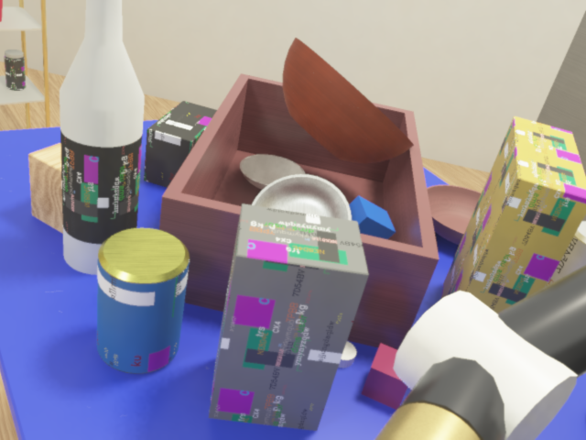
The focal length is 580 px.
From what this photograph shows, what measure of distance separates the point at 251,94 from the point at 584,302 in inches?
23.34

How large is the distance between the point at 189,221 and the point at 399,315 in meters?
0.224

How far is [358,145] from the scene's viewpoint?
0.671 meters

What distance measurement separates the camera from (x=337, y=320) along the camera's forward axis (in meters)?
0.426

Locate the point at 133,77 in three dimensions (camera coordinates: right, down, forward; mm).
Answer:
(-146, -130, 526)

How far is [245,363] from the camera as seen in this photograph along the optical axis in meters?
0.448

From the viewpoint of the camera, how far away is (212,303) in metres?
0.590

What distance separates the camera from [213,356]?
1.776 feet

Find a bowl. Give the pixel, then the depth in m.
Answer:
(267, 169), 0.856 m

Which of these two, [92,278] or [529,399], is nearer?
[529,399]

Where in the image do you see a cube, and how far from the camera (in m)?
(385,379), 0.520 m

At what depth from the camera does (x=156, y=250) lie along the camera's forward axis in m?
0.478

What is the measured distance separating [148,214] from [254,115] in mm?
247

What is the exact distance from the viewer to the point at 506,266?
1.656ft

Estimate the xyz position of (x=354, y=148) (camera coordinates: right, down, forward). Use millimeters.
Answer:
(72, -84, 677)

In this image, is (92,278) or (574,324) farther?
(92,278)

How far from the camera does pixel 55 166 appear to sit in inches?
24.11

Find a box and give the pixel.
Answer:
[173,140]

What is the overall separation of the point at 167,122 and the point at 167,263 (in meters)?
0.347
